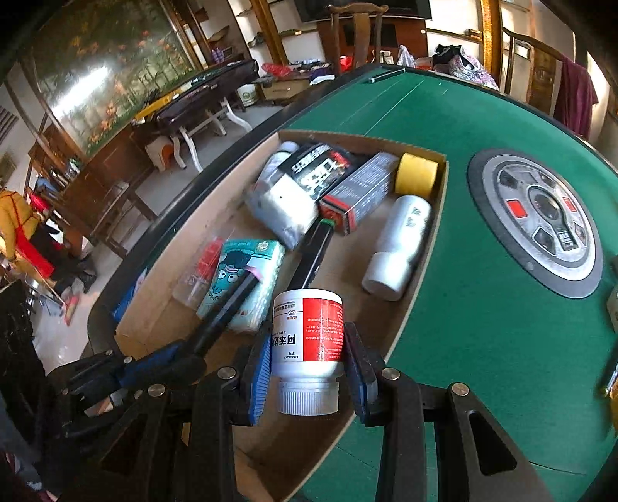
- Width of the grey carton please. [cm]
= 3.8
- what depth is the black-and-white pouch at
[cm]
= 19.3
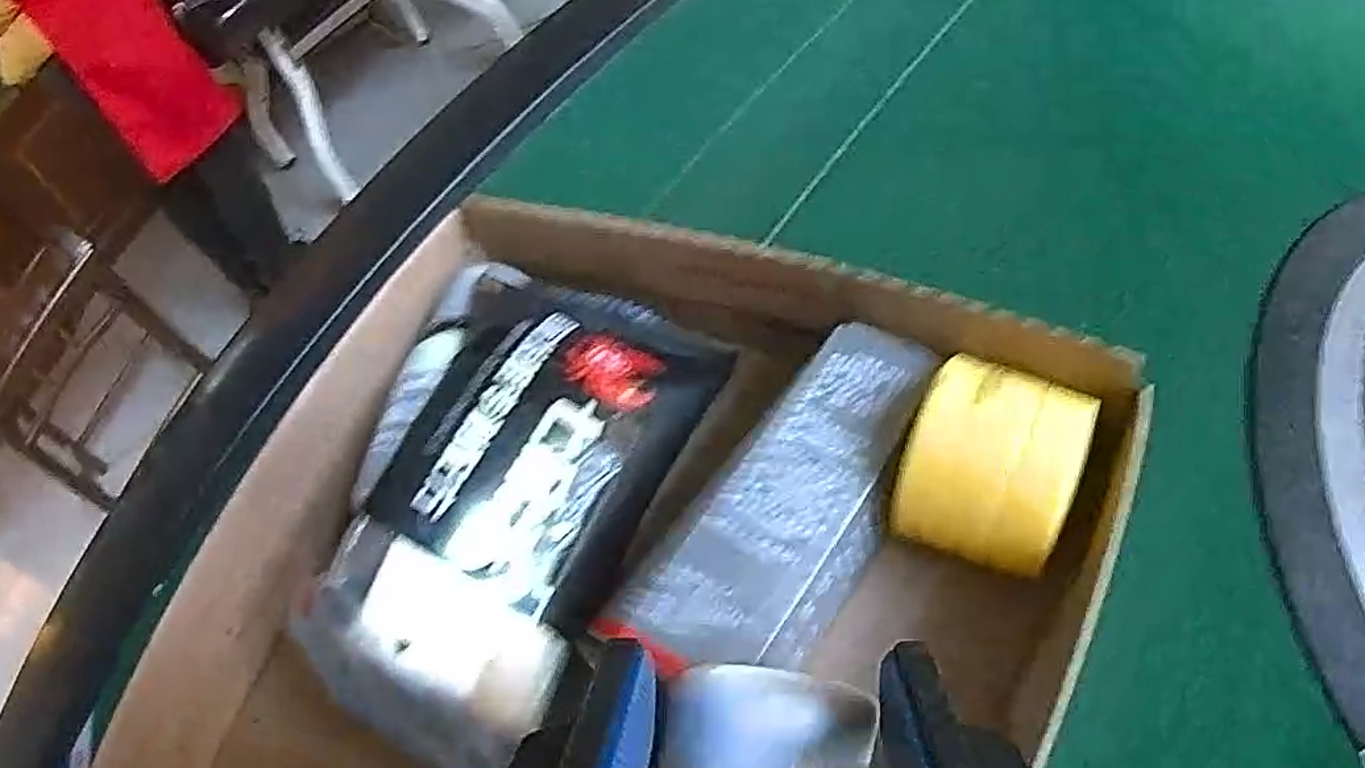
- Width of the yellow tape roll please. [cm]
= 3.5
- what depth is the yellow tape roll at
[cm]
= 14.7
